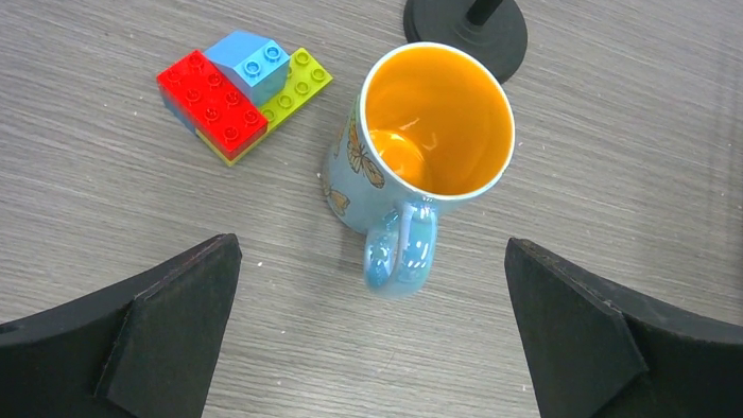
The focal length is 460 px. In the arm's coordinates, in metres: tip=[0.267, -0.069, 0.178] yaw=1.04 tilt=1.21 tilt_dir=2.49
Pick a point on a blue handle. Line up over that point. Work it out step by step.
Blue handle: at (399, 251)
Where the gripper would land: (298, 297)
Error right in the picture ≈ 0.035 m
Error up in the picture ≈ 0.014 m
Picture right, in the arm's axes = (cos(yaw), sin(yaw)) = (cos(1.04), sin(1.04)) = (0.506, 0.862)
Picture up, in the arm's axes = (-sin(yaw), cos(yaw)) = (-0.862, 0.506)
Move = error right · picture right + error up · picture up = 0.035 · (0.506, 0.862) + 0.014 · (-0.862, 0.506) = (0.006, 0.037) m
New position = tip + move = (0.267, -0.069) + (0.006, 0.037) = (0.273, -0.032) m
Distance to move = √(0.006² + 0.037²) = 0.037 m
Lined up already (within 0.02 m)? 0.037 ≥ 0.02, so no
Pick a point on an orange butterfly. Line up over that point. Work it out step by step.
Orange butterfly: at (361, 163)
Where the gripper would land: (298, 297)
Error right in the picture ≈ 0.015 m
Error up in the picture ≈ 0.056 m
Picture right, in the arm's axes = (cos(yaw), sin(yaw)) = (cos(1.04), sin(1.04)) = (0.506, 0.862)
Picture up, in the arm's axes = (-sin(yaw), cos(yaw)) = (-0.862, 0.506)
Move = error right · picture right + error up · picture up = 0.015 · (0.506, 0.862) + 0.056 · (-0.862, 0.506) = (-0.041, 0.041) m
New position = tip + move = (0.267, -0.069) + (-0.041, 0.041) = (0.226, -0.028) m
Distance to move = √((-0.041)² + 0.041²) = 0.058 m
Lined up already (within 0.02 m)? 0.058 ≥ 0.02, so no
